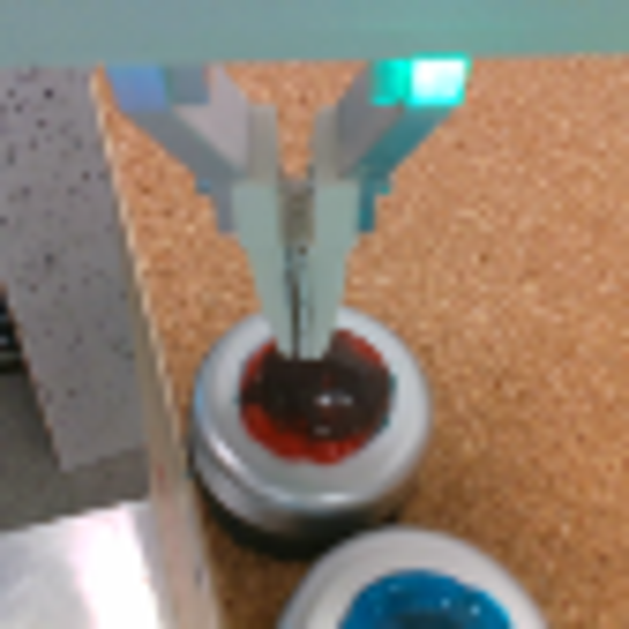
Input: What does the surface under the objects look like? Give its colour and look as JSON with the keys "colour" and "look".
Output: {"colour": "tan brown", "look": "speckled, like cork"}
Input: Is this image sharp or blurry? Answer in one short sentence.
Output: The image is blurry and looks low in resolution.
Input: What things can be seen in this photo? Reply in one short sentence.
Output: A gripper with two fingers, a silver round object with a dark red center, and another with a blue center are in view.
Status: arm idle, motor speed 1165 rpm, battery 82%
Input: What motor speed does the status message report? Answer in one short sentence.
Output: The reported motor speed is 1165 rpm.
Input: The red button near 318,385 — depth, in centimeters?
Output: 20 centimetres
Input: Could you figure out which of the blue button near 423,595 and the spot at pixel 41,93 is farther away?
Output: The spot at pixel 41,93
